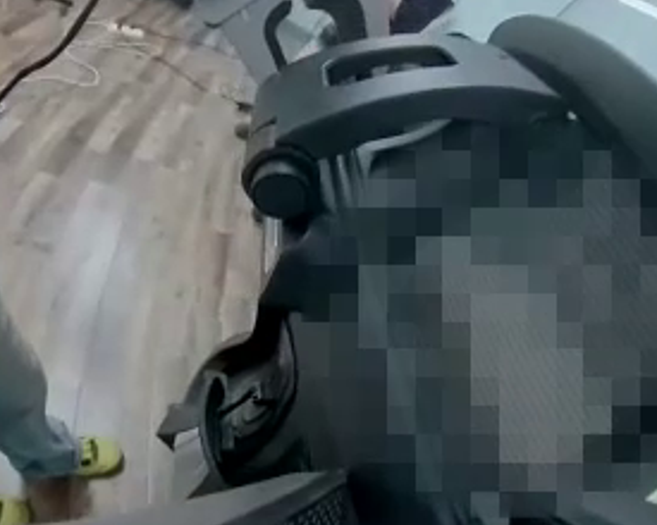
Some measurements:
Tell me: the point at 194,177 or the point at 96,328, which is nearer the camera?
The point at 96,328
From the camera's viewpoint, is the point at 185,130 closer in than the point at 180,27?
Yep
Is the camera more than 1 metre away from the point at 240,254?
Yep
